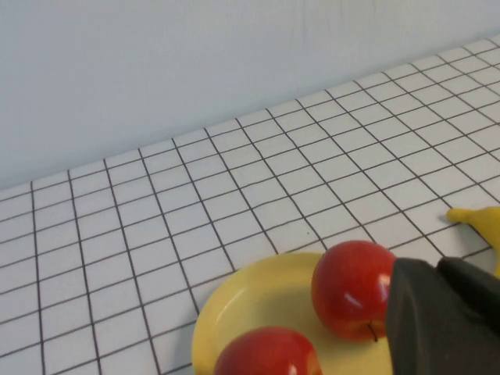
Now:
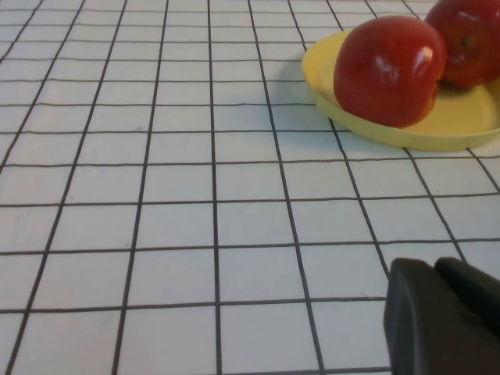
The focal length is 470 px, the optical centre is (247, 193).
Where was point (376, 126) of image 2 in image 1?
out of view
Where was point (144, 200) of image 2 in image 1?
out of view
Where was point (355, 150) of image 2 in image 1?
out of view
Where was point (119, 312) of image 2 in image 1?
out of view
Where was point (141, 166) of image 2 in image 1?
out of view
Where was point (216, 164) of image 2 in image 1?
out of view
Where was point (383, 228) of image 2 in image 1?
out of view
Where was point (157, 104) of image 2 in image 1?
out of view
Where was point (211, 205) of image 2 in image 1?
out of view
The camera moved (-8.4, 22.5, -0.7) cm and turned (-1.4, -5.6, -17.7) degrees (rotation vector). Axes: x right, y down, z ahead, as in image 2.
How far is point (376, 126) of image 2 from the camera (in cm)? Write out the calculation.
In image 1: out of view, so can't triangulate
Estimated depth: about 33.8 cm
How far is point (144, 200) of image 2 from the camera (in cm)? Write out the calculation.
In image 1: out of view, so can't triangulate
Estimated depth: about 30.4 cm
